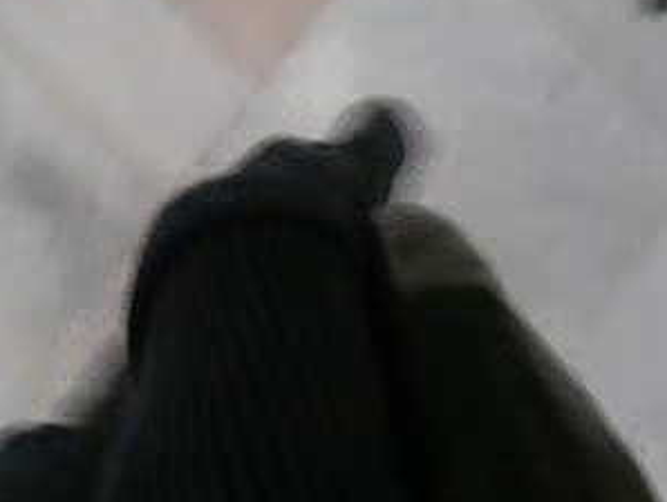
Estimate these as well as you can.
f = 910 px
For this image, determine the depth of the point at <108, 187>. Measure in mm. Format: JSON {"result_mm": 734}
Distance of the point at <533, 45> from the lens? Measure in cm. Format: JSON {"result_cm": 78.6}
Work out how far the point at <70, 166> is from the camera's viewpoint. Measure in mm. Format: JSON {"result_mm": 737}
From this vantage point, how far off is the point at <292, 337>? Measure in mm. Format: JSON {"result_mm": 63}
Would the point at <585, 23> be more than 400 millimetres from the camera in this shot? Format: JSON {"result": true}
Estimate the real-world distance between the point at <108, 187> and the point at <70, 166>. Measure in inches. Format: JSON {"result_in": 1.5}
